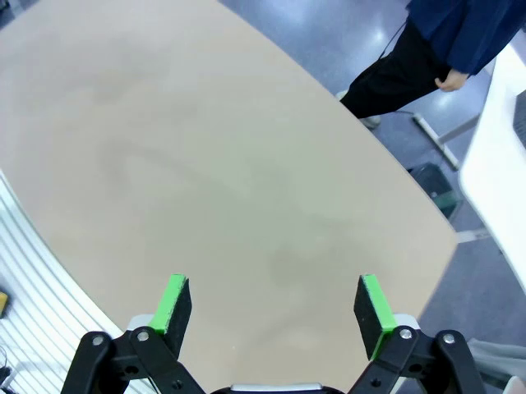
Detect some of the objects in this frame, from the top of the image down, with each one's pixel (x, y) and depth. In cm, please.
- black trash bin: [428, 176]; 120.5 cm
- white table: [492, 178]; 70.3 cm

